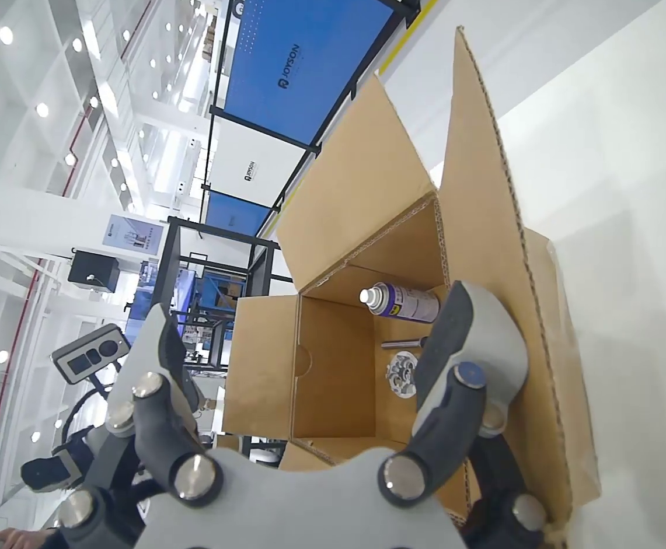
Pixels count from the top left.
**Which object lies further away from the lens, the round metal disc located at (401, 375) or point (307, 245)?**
Point (307, 245).

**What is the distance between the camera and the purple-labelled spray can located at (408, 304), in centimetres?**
36.2 cm.

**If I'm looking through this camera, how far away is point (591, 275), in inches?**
10.2 in.

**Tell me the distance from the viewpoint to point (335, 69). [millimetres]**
2301 mm.

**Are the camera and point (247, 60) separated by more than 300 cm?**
No.

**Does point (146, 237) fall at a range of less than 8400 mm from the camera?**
Yes.

